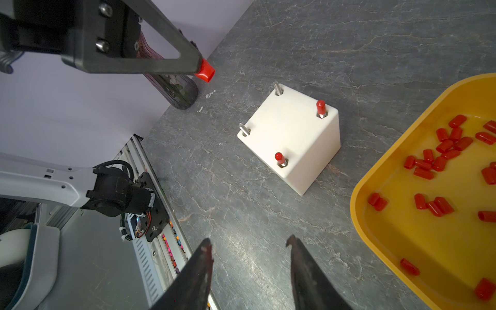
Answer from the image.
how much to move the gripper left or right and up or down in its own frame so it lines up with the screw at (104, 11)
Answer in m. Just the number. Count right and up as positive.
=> -0.083, 0.110
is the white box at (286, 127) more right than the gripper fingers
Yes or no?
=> yes
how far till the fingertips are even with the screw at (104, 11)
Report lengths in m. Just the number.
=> 0.057
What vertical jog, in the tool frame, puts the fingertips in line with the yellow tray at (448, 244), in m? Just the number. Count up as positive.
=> -0.099
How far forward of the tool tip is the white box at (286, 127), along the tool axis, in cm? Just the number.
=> 17.1
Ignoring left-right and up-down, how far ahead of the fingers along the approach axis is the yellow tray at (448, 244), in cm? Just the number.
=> 7.8
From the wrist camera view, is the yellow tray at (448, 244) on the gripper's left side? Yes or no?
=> no
